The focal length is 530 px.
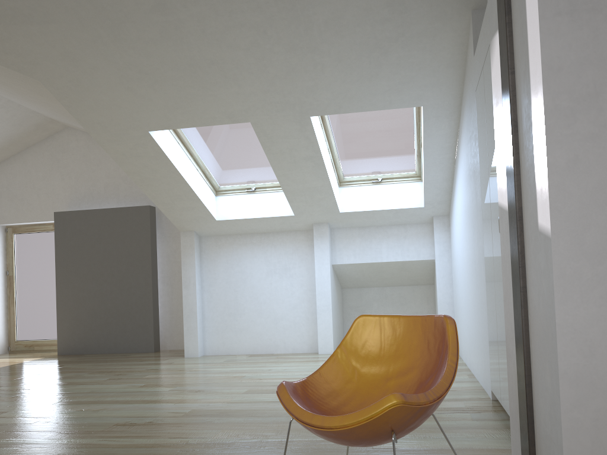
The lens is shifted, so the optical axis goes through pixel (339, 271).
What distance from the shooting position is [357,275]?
24.3 ft

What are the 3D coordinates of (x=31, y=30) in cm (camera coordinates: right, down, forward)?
(-239, -187, 409)

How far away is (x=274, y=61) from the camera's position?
4.35 metres

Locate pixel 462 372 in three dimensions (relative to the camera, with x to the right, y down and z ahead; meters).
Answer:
(1.16, 0.96, 5.01)

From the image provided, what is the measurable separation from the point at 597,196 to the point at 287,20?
10.9 ft

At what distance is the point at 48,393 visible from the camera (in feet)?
15.9

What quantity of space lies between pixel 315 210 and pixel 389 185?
3.22 ft

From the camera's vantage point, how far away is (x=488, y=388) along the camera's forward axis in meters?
3.95

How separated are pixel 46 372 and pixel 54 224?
294 centimetres

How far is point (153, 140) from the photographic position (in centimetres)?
534

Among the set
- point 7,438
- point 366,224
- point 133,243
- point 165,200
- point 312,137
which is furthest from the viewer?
point 133,243

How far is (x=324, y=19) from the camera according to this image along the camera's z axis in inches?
156

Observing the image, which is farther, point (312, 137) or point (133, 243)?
point (133, 243)

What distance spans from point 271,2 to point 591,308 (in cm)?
344

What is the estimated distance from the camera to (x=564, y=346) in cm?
131

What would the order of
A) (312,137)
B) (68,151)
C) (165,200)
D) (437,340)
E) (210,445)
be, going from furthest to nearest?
(68,151), (165,200), (312,137), (210,445), (437,340)

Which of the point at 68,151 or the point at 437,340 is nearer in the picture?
the point at 437,340

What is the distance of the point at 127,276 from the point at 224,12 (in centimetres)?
519

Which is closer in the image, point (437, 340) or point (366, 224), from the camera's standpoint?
point (437, 340)

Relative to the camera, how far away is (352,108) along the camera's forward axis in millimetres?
4866

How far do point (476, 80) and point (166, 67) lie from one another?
2547mm

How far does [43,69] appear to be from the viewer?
446 centimetres

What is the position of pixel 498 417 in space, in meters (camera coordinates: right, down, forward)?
(0.99, 0.92, 3.28)
